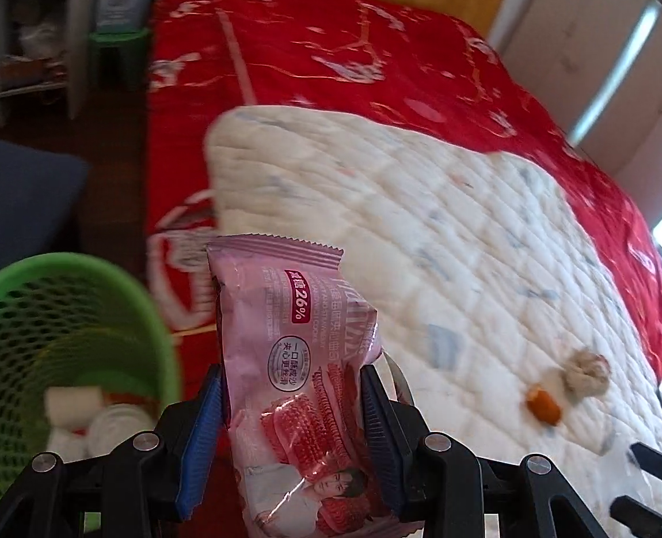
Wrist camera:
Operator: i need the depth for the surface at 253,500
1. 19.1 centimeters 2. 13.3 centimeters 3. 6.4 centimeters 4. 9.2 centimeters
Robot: 4.
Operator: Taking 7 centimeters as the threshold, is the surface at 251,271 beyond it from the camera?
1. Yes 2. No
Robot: 1.
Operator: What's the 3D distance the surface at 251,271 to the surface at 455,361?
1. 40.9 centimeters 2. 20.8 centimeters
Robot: 2.
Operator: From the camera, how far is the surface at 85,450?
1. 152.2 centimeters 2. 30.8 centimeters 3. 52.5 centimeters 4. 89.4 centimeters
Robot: 2.
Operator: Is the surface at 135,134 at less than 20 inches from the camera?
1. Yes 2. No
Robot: 2.
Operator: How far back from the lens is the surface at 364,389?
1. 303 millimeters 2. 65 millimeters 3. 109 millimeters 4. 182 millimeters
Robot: 3.
